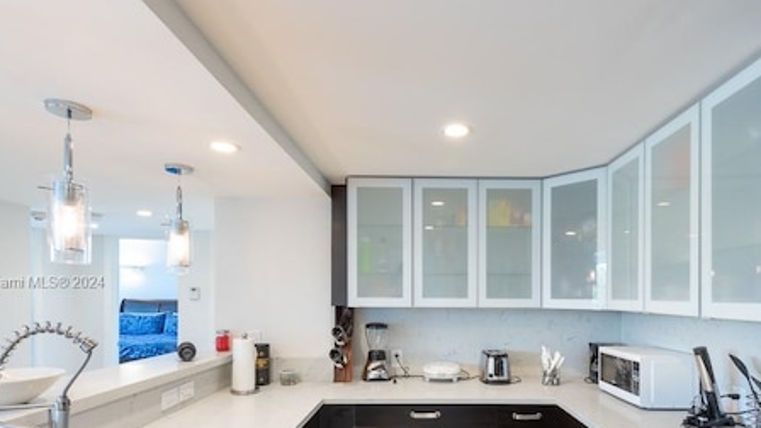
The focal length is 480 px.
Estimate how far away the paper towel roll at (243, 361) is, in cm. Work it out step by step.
Edges: (243, 335), (243, 394)
Real span ≈ 33.2 cm
Span in pixels = 394 - 335 = 59 px
Depth = focal length × real span / span in pixels = 480 × 33.2 / 59 = 270.1 cm
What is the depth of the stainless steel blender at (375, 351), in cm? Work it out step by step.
Edges: (377, 322), (377, 381)
Real span ≈ 38.4 cm
Span in pixels = 381 - 322 = 59 px
Depth = focal length × real span / span in pixels = 480 × 38.4 / 59 = 312.4 cm
